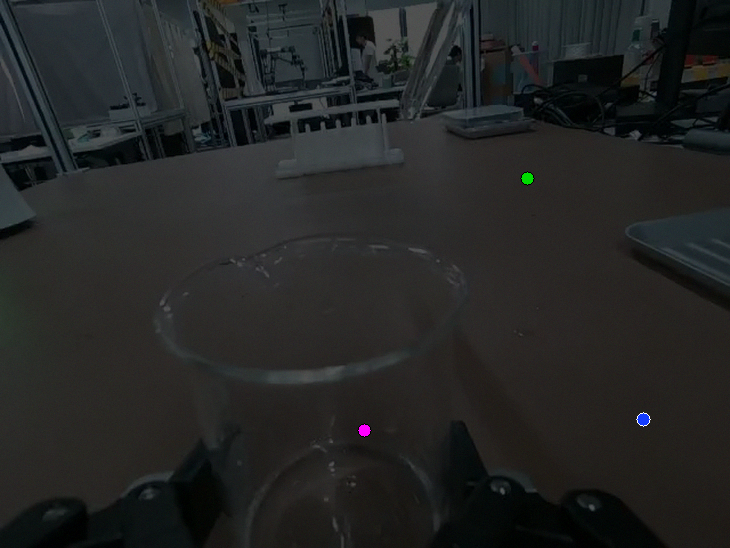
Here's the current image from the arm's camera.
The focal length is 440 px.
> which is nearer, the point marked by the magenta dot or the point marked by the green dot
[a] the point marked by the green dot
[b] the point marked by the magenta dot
b
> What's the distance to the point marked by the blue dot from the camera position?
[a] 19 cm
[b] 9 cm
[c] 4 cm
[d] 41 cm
a
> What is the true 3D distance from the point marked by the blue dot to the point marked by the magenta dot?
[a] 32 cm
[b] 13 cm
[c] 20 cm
b
